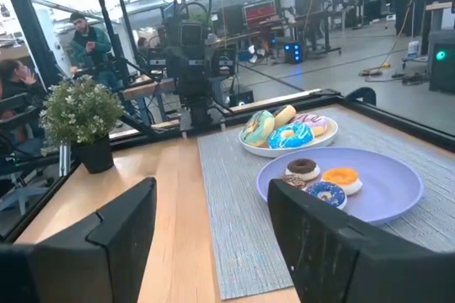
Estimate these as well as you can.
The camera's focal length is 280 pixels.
Query: Compute the distance along the gripper's forward axis from the finger tips to the blue donut near 279,141. Measure in centimetres.
Result: 39.0
Query: Approach-axis distance from fingertips to the lilac plate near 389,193, please. Measure in centimetres.
Result: 21.2
Query: Left or right: which way must the jaws travel to line up with the blue donut near 279,141?
Result: right
Query: Could you work out how far sideways the hand has to go to line up with the lilac plate? Measure in centimetres. Use signs: + is right.
Result: +24.8
